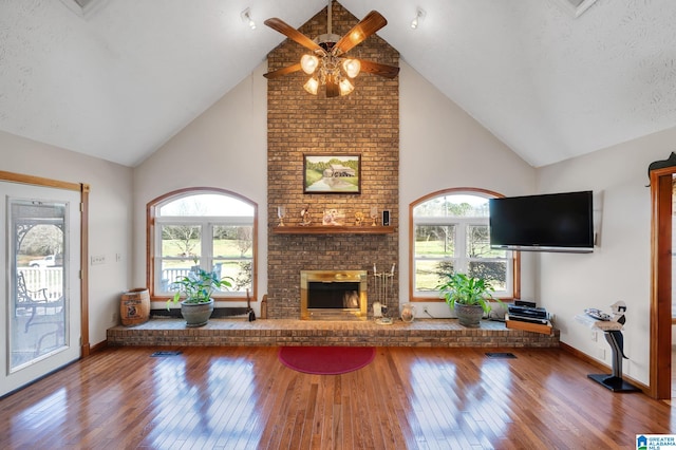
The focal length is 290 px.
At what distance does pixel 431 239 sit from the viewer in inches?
181

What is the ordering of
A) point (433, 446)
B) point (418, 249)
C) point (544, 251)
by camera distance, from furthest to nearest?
1. point (418, 249)
2. point (544, 251)
3. point (433, 446)

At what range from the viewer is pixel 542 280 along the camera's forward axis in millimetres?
4309

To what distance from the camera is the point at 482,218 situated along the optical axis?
180 inches

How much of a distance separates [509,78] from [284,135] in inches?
119

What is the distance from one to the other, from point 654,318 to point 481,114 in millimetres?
3020

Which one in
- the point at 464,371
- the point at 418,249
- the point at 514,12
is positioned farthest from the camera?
the point at 418,249

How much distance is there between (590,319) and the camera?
2986mm

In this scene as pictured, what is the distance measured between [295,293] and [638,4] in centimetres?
449

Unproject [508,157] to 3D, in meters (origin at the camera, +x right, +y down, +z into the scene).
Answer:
(2.60, -1.02, 4.44)

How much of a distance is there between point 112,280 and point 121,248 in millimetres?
469

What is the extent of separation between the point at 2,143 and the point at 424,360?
4.95 m

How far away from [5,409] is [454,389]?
4.09 metres

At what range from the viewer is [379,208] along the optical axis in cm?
445

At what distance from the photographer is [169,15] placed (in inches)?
116

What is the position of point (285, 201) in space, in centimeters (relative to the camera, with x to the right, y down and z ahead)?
(-80, -36, 447)

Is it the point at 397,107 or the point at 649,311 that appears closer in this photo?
the point at 649,311

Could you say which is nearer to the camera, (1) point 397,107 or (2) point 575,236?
(2) point 575,236

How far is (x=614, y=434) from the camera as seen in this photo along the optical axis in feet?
7.41

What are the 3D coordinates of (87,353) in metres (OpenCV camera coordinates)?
(-3.15, 1.61, 3.66)

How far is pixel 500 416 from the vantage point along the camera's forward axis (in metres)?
2.46

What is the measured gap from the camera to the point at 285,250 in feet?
14.6
